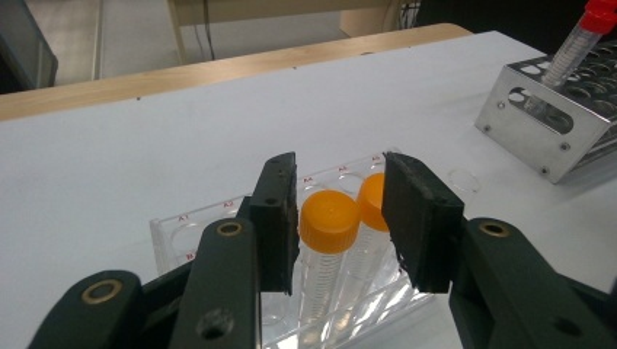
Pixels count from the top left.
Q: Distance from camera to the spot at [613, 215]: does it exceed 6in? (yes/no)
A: yes
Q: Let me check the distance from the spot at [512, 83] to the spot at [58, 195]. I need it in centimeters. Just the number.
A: 41.8
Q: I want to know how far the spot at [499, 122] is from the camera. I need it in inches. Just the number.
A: 12.8
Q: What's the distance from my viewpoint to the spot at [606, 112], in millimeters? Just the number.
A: 250
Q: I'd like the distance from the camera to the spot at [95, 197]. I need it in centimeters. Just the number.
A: 25.8
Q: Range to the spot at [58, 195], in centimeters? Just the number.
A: 25.8
